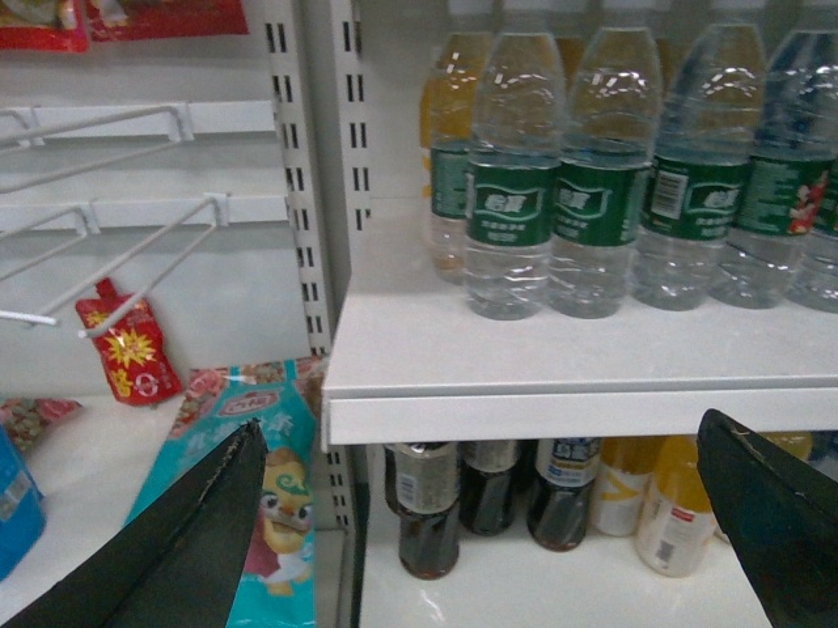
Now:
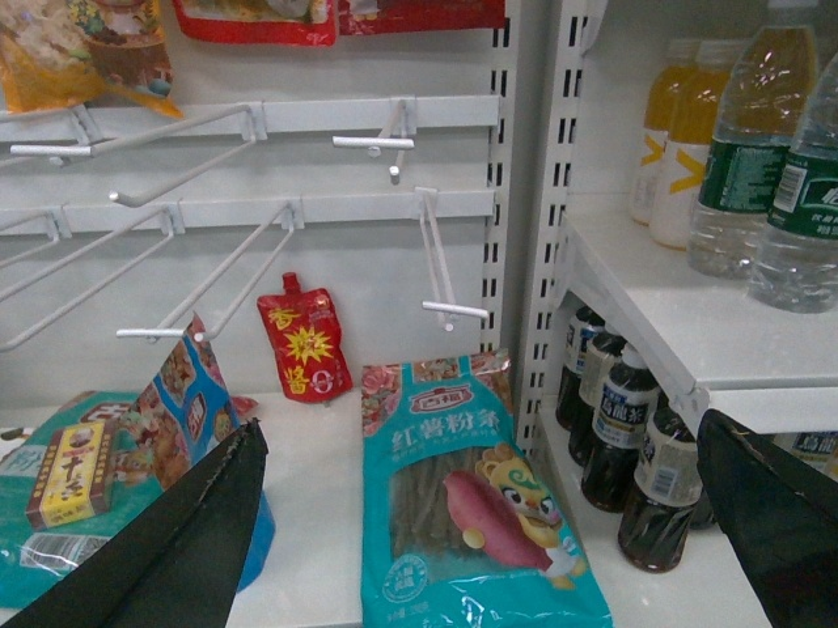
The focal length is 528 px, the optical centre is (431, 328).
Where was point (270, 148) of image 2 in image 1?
[58, 153]
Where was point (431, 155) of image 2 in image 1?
[226, 160]
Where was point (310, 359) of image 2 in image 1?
[133, 362]
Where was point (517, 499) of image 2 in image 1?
[273, 504]
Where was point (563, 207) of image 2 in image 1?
[368, 211]
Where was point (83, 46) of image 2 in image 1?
out of view
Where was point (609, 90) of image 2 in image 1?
[394, 96]
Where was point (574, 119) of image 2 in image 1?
[363, 124]
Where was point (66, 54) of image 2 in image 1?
out of view
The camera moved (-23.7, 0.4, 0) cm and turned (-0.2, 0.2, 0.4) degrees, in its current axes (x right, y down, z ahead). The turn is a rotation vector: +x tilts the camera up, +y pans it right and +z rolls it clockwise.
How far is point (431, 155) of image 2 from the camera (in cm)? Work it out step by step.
Same point in image 1: (226, 160)
Lens distortion: small
Without the rotation = (226, 160) rotated by (0.2, -0.2, -0.4) degrees = (222, 159)
Disparity in x = 222 - 431 = -209 px
Pixels from centre = 222 - 431 = -209 px
Depth = (focal length * move right - pixels from centre * move ahead) / disparity = (528 * (-23.7) - (-209) * 0) / (-209) = (-12513.6 - 0) / (-209) = -12513.6 / (-209) = 59.9 cm
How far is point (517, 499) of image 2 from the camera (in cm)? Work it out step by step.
Same point in image 1: (273, 504)
Lens distortion: small
Without the rotation = (273, 504) rotated by (0.2, -0.2, -0.4) degrees = (272, 503)
Disparity in x = 272 - 517 = -245 px
Pixels from centre = 272 - 431 = -159 px
Depth = (focal length * move right - pixels from centre * move ahead) / disparity = (528 * (-23.7) - (-159) * 0) / (-245) = (-12513.6 - 0) / (-245) = -12513.6 / (-245) = 51.1 cm
